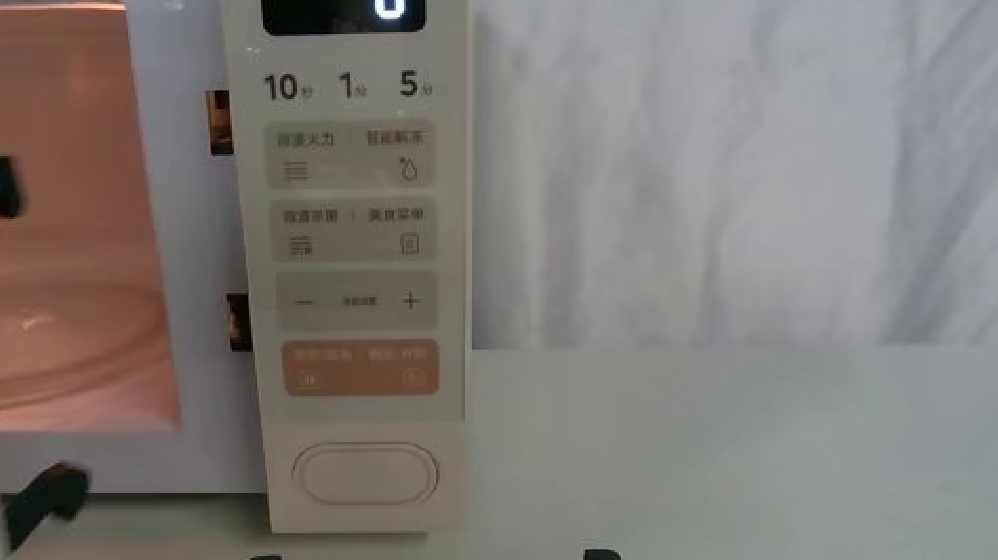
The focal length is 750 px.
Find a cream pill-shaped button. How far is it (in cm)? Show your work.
Position in the image: (332, 473)
Endpoints: (294, 474), (437, 474)
Apparent size = 437 - 294 = 143 px
Actual size ≈ 5.7 cm
Distance from the camera = focal length × actual size / apparent size = 750 × 5.7 / 143 = 29.9 cm
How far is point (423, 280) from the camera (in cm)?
26.8
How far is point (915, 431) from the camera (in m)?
0.409
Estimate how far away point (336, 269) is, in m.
0.268
